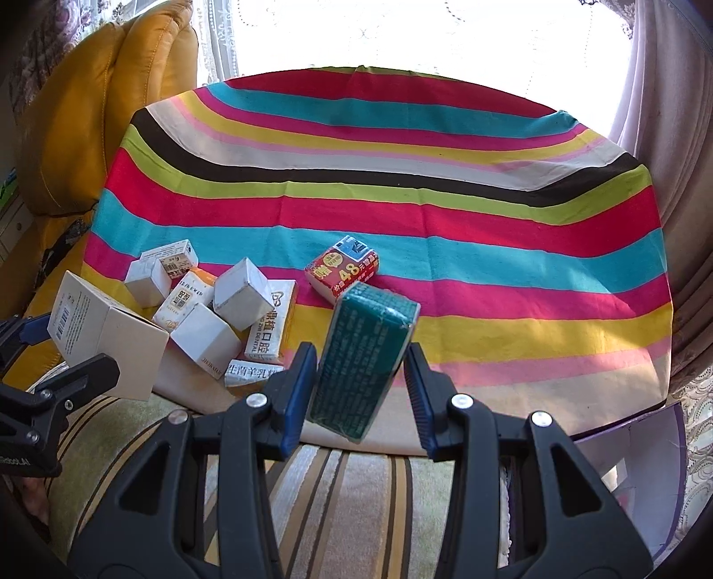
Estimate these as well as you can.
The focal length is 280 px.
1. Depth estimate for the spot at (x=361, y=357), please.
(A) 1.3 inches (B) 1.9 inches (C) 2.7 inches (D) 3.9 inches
D
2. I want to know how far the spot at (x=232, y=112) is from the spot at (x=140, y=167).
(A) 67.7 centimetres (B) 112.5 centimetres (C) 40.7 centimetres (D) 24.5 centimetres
D
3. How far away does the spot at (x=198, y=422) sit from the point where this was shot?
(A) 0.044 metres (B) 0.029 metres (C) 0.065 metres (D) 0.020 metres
C
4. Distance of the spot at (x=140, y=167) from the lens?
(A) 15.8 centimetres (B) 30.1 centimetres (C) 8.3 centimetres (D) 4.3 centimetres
B
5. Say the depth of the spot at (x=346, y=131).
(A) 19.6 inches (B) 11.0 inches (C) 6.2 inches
A
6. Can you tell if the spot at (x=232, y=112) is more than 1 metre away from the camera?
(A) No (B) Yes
A
